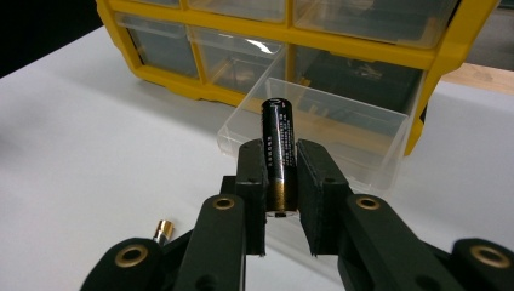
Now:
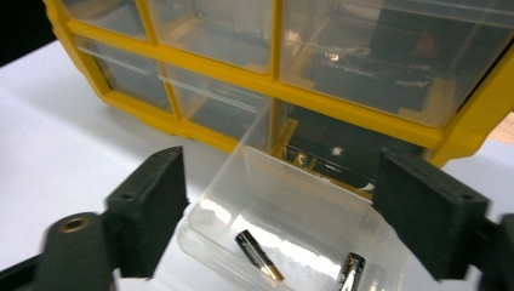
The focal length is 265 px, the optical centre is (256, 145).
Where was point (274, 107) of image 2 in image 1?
[289, 52]
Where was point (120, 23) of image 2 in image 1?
out of view
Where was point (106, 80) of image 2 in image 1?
[139, 56]
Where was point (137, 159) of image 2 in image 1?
[168, 120]
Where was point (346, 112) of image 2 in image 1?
[351, 46]
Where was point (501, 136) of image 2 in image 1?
[506, 93]
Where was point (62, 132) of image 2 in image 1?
[101, 102]
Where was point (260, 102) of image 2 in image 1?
[276, 48]
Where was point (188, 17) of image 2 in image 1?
out of view
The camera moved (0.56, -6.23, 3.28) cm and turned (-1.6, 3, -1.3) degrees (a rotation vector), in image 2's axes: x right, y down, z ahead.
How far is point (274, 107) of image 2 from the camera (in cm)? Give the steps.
Match in image 1: (289, 52)
Lens distortion: small
Without the rotation = (289, 52) rotated by (1.6, -3, 1.3) degrees = (277, 45)
Disparity in y = 45 - 107 = -62 px
Pixels from centre = 45 - 145 = -100 px
Depth = (focal length · move down - pixels from centre · move ahead) / disparity = (265 · (-6.23) - (-100) · 3.28) / (-62) = (-1650.95 - (-328)) / (-62) = -1322.95 / (-62) = 21.3 cm
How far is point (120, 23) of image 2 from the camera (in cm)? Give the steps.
Match in image 1: out of view, so can't triangulate
Depth ≈ 24.5 cm
